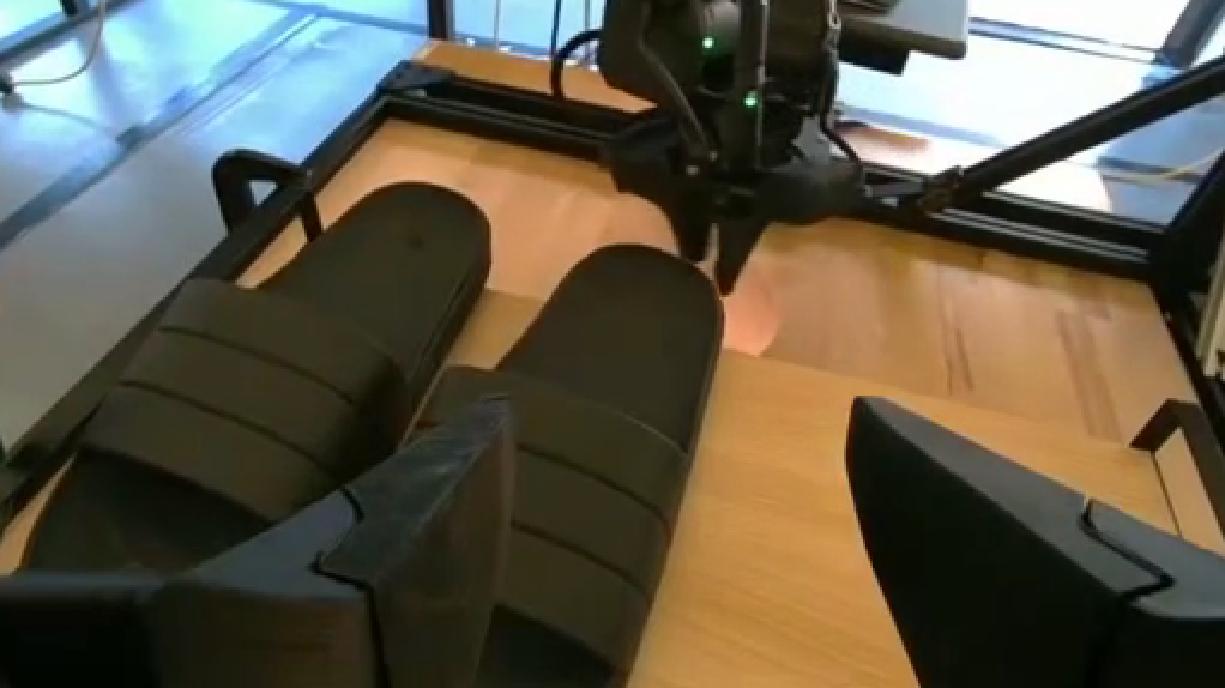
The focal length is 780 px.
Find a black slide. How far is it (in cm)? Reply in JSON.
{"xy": [257, 408], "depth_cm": 24.7}
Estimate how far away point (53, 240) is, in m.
1.95
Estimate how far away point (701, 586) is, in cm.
28.0
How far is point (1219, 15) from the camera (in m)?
3.00
